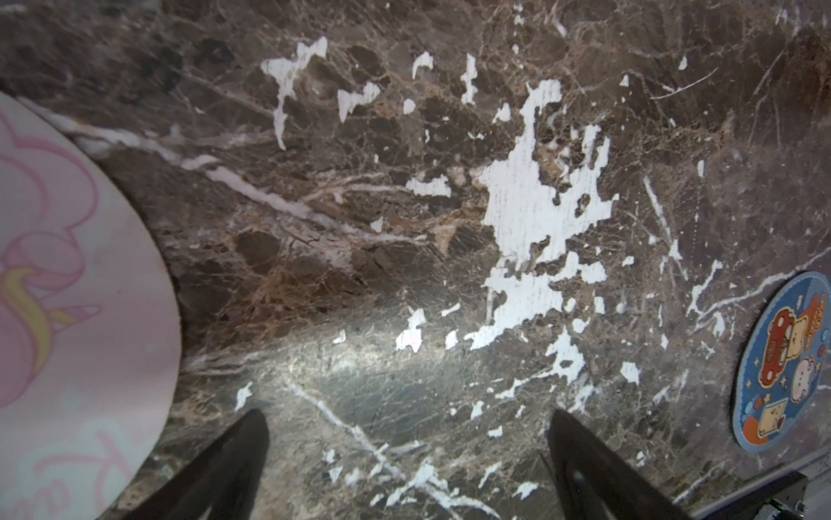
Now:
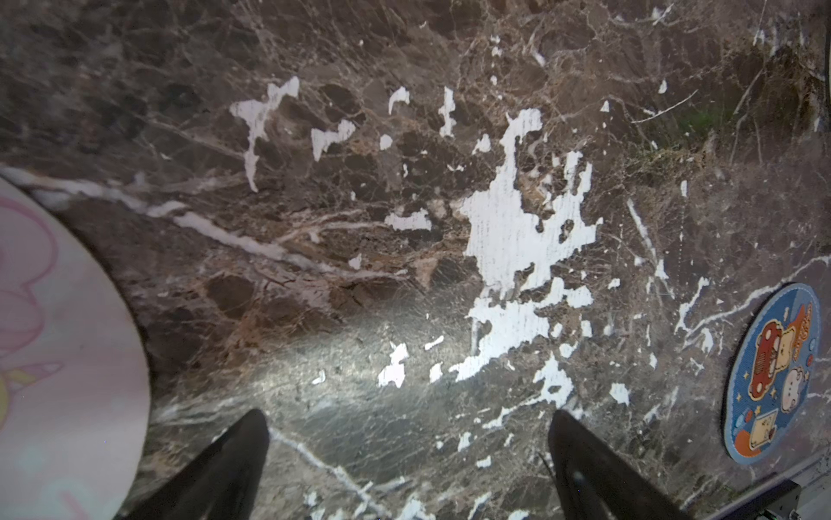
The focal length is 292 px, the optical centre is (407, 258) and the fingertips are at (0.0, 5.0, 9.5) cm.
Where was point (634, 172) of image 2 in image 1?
[652, 149]
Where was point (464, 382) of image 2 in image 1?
[479, 351]
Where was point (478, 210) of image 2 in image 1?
[496, 179]
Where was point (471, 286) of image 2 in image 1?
[488, 255]
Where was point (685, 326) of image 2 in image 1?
[697, 309]
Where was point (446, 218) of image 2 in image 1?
[466, 185]
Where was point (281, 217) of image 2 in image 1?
[307, 176]
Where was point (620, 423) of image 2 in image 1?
[629, 402]
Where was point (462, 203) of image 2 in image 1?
[481, 172]
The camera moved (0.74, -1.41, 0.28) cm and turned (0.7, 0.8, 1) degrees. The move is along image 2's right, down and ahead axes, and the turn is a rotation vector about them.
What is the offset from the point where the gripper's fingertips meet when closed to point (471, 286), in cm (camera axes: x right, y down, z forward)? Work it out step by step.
Same point in image 1: (488, 255)
Lens distortion: small, but non-square pixels can throw off triangulation
Depth by eye ≈ 15.6 cm
Right of the camera = (x - centre x) * depth / focal length = (471 - 407) * 15.6 / 292 = 3.4 cm
Down from the camera = (y - centre y) * depth / focal length = (286 - 258) * 15.6 / 292 = 1.5 cm
Offset = (right, down, depth) - fingertips = (3.4, 1.5, 15.6) - (0.0, 5.0, 9.5) = (3.4, -3.5, 6.1) cm
Between the fingers? no
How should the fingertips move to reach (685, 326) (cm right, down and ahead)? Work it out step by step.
Same point in image 1: (697, 309)
Lens distortion: small
Without the rotation = (697, 309) rotated by (-0.7, -0.8, -1) degrees = (690, 307)
Disparity in y = 307 - 326 = -19 px
Pixels from centre = 307 - 258 = 49 px
Depth = (focal length * move down - pixels from centre * move ahead) / disparity = (292 * (-1.41) - 49 * 0.28) / (-19) = (-411.72 - 13.72) / (-19) = -425.44 / (-19) = 22.4 cm
Right of the camera ≈ 21.5 cm
Down from the camera ≈ 4.9 cm
Offset = (right, down, depth) - fingertips = (21.5, 4.9, 22.4) - (0.0, 5.0, 9.5) = (21.5, -0.1, 12.9) cm
Between the fingers? no
